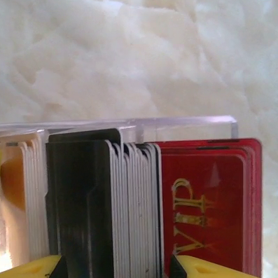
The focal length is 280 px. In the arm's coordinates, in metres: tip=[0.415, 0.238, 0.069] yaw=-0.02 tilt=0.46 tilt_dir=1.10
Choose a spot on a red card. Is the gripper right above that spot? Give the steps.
Red card: pixel (208, 204)
Going straight down, the gripper lands at: (118, 268)
Offset right in the image ≈ 0.030 m
Offset up in the image ≈ 0.022 m
Image right, in the arm's axes = (cos(yaw), sin(yaw)) = (cos(-0.02), sin(-0.02)) = (1.000, -0.020)
Image up, in the arm's axes = (-sin(yaw), cos(yaw)) = (0.020, 1.000)
Move = offset right × image right + offset up × image up = 0.030 × (1.000, -0.020) + 0.022 × (0.020, 1.000) = (0.030, 0.021) m
Goal = tip + move = (0.415, 0.238) + (0.030, 0.021) = (0.445, 0.259) m
Length of the move = √(0.030² + 0.021²) = 0.037 m
Lined up (within 0.02 m)? 0.037 ≥ 0.02, so no
